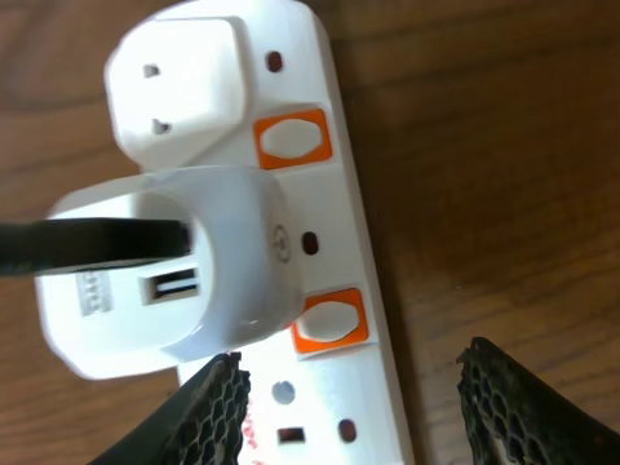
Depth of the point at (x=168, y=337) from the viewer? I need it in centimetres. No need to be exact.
10 cm
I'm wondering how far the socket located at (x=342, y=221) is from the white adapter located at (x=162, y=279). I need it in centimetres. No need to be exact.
5 cm
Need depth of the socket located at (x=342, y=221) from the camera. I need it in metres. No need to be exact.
0.12 m
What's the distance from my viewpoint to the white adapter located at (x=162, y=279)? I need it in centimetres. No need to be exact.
10 cm
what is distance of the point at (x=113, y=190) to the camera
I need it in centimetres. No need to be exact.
11 cm
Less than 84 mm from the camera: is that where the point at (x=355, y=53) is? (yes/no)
no
